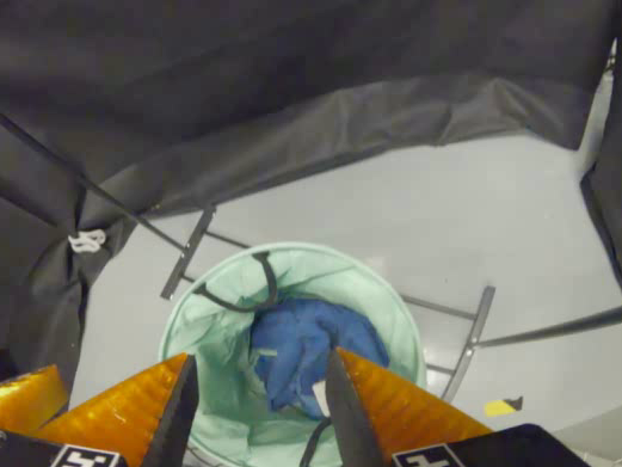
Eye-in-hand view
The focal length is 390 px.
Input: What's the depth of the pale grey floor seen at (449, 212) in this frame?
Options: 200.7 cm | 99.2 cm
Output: 99.2 cm
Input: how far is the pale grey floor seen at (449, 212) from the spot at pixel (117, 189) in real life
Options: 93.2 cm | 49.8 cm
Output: 93.2 cm
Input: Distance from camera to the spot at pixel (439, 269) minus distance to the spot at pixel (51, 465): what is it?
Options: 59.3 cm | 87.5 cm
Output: 87.5 cm
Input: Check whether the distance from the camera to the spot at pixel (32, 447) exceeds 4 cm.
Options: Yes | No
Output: Yes
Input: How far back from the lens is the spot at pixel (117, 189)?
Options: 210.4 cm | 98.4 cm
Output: 98.4 cm
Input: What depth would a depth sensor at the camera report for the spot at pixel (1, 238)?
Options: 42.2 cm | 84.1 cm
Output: 84.1 cm
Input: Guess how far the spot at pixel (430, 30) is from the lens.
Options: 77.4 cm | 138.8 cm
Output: 77.4 cm
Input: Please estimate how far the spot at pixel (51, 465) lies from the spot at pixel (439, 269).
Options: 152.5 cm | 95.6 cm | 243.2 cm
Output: 95.6 cm
